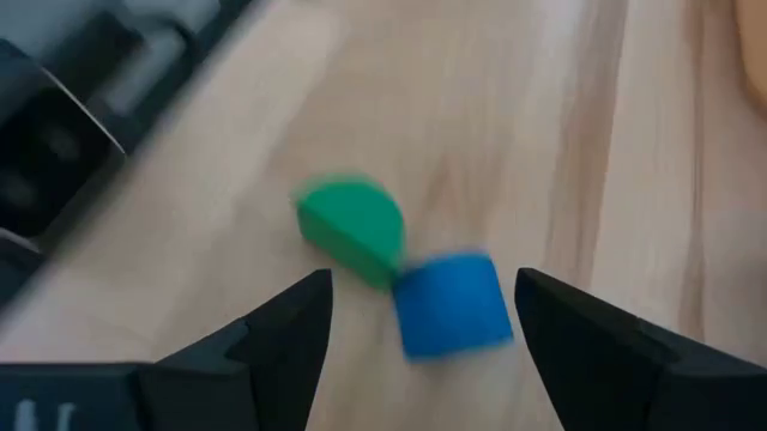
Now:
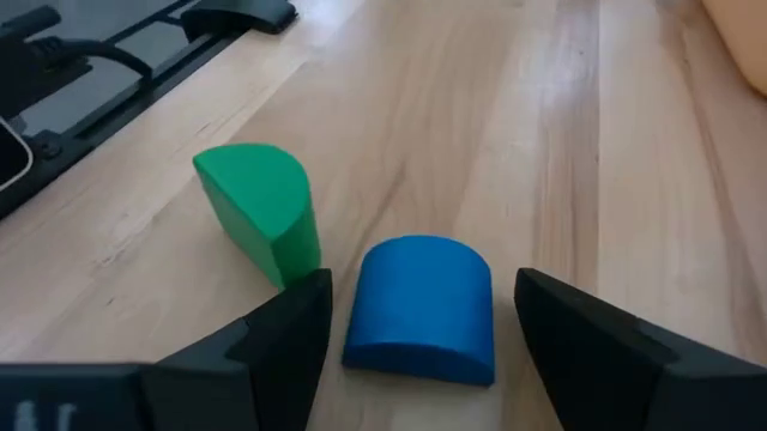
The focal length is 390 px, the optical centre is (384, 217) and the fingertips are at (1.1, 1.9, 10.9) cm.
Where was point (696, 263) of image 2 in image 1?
[666, 264]
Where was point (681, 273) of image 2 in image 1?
[654, 273]
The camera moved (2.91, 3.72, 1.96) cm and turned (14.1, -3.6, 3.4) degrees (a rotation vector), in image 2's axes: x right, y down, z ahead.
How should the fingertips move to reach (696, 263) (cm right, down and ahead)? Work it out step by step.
Match in image 1: (666, 264)
Lens distortion: small
Without the rotation = (666, 264) rotated by (-14.1, 3.6, -3.4) degrees = (729, 352)
Disparity in y = 352 − 263 = 89 px
Pixels from centre = 352 − 217 = 135 px
Depth = (focal length × move down − pixels from centre × move ahead) / disparity = (390 × 3.72 − 135 × 1.96) / 89 = (1450.8 − 264.6) / 89 = 1186.2 / 89 = 13.3 cm
Right of the camera ≈ 10.8 cm
Down from the camera ≈ 1.6 cm
From the fingertips = (right, down, depth) − fingertips = (10.8, 1.6, 13.3) − (1.1, 1.9, 10.9) = (9.7, -0.3, 2.4) cm
Between the fingers? no
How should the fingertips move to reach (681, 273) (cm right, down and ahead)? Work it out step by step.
Match in image 1: (654, 273)
Lens distortion: small
Without the rotation = (654, 273) rotated by (-14.1, 3.6, -3.4) degrees = (718, 363)
Disparity in y = 363 − 273 = 90 px
Pixels from centre = 363 − 217 = 146 px
Depth = (focal length × move down − pixels from centre × move ahead) / disparity = (390 × 3.72 − 146 × 1.96) / 90 = (1450.8 − 286.16) / 90 = 1164.64 / 90 = 12.9 cm
Right of the camera = (x − centre x) × depth / focal length = (681 − 384) × 12.9 / 390 = 9.8 cm
Down from the camera = (y − centre y) × depth / focal length = (273 − 217) × 12.9 / 390 = 1.9 cm
From the fingertips = (right, down, depth) − fingertips = (9.8, 1.9, 12.9) − (1.1, 1.9, 10.9) = (8.7, 0.0, 2.0) cm
Between the fingers? no
